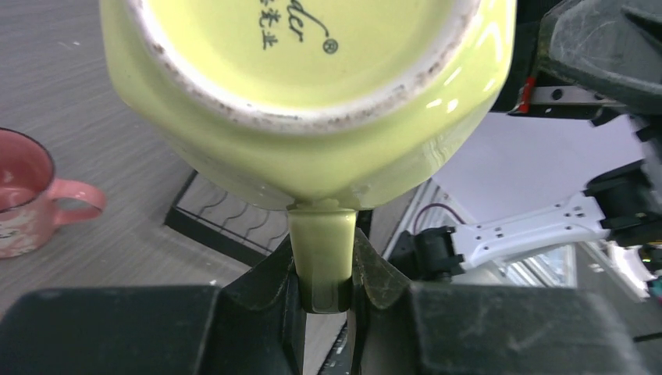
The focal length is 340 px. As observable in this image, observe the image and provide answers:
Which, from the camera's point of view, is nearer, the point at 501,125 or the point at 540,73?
the point at 540,73

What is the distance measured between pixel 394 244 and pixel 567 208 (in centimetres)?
30.4

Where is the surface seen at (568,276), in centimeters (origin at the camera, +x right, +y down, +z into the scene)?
(71.3, 25.8, 100.0)

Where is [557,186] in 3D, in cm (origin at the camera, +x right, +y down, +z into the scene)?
(48.6, -0.7, 71.8)

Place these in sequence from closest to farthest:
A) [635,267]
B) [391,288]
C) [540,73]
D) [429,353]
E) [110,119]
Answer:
[429,353] → [391,288] → [540,73] → [110,119] → [635,267]

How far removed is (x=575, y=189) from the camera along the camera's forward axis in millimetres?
701

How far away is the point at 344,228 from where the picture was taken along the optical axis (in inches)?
3.38

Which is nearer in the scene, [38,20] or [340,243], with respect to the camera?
[340,243]

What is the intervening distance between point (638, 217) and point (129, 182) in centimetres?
66.2

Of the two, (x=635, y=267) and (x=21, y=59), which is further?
(x=635, y=267)

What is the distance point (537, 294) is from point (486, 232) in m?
0.523

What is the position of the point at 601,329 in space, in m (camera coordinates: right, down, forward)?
(0.026, 0.013, 0.032)

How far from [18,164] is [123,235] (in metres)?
0.134

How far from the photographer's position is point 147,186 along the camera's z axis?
466mm

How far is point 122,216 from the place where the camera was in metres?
0.430

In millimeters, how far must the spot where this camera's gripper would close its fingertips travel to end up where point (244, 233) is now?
364

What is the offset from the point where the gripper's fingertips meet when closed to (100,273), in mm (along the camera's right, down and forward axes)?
(-266, 79, 239)

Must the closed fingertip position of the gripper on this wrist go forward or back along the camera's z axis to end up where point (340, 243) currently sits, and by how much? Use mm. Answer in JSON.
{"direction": "back", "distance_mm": 60}

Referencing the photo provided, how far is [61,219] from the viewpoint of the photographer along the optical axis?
0.361 m

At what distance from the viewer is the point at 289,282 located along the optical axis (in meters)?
0.089

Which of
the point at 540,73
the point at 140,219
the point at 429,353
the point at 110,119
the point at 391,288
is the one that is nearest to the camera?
the point at 429,353

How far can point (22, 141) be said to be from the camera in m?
0.308

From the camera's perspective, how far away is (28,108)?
16.90 inches

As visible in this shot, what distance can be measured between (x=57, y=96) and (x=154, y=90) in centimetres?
53.3

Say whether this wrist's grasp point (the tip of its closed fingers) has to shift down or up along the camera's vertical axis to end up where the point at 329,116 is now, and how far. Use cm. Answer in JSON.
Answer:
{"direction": "up", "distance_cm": 2.9}

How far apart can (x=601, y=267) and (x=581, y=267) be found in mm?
147

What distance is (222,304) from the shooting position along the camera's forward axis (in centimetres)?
4.1
